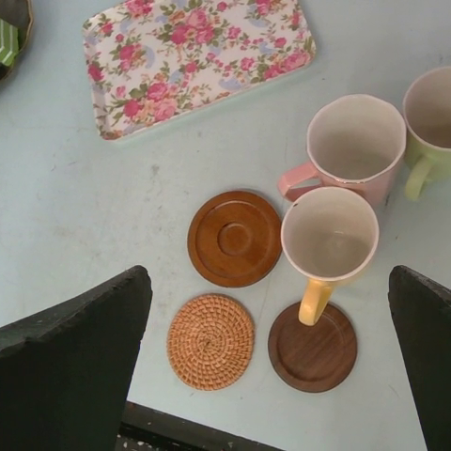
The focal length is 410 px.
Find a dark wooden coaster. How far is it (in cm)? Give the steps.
Position in the image: (311, 349)
Edge pixels: (269, 347), (356, 347)
Apparent size = 356 - 269 = 87 px
True size ≈ 8.8 cm
Depth = focal length * true size / apparent size = 410 * 8.8 / 87 = 41.5 cm
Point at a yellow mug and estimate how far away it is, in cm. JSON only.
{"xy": [331, 225], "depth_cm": 40.7}
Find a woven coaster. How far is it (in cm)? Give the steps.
Position in the image: (211, 329)
Edge pixels: (210, 294), (210, 390)
Apparent size = 390 - 294 = 96 px
True size ≈ 9.9 cm
Depth = focal length * true size / apparent size = 410 * 9.9 / 96 = 42.3 cm
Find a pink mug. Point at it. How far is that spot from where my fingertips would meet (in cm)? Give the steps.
Where the fingertips would meet: pixel (267, 275), depth ≈ 14.9 cm
Pink mug: pixel (355, 129), depth ≈ 37.2 cm
Ahead = object depth - fingertip depth = 37.2 - 14.9 = 22.3 cm
Right of the fingertips ≈ 8.0 cm
Down from the fingertips ≈ -10.7 cm
Total distance = sqrt(ahead^2 + right^2 + down^2) = sqrt(22.3^2 + 8.0^2 + (-10.7)^2) = 26.0 cm
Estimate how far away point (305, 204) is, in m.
0.353
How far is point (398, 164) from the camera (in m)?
0.337
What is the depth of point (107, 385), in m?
0.112
